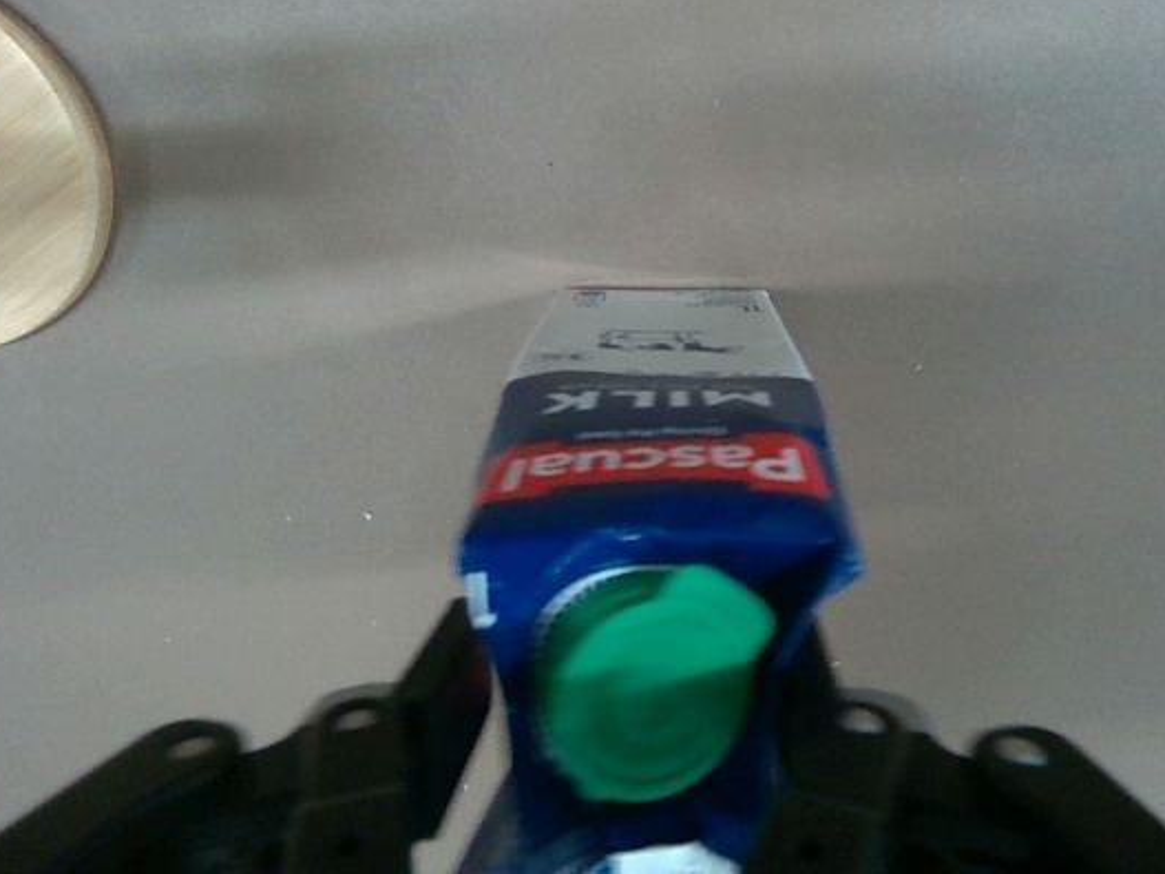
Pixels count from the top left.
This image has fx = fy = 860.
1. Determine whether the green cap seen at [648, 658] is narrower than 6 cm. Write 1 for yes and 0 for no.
1
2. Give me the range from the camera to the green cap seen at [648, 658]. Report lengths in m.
Somewhere near 0.121 m.
